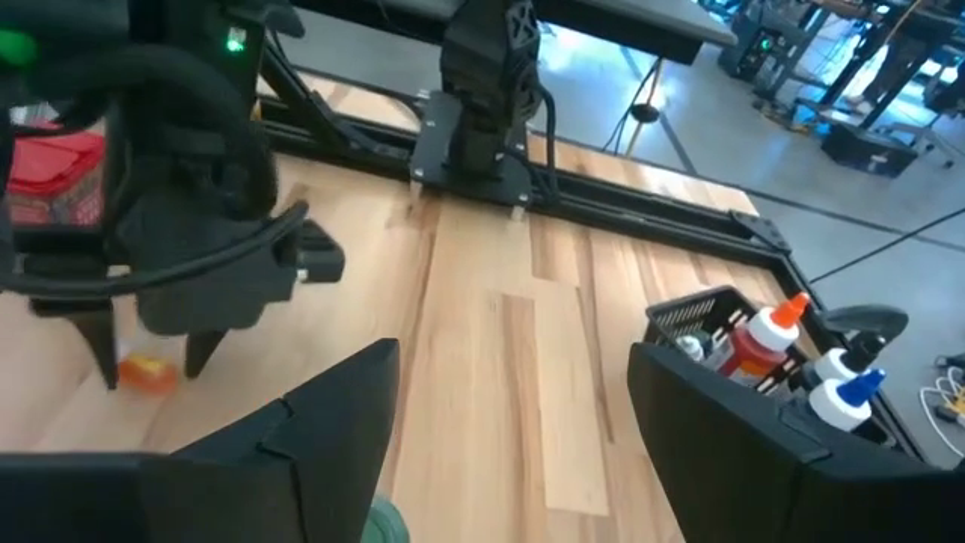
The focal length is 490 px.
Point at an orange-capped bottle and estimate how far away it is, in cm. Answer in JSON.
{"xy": [750, 350], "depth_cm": 32.0}
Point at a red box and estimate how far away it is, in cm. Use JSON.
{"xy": [56, 177], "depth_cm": 27.6}
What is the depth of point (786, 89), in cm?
424.7
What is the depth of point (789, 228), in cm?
263.6
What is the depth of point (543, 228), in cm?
50.4
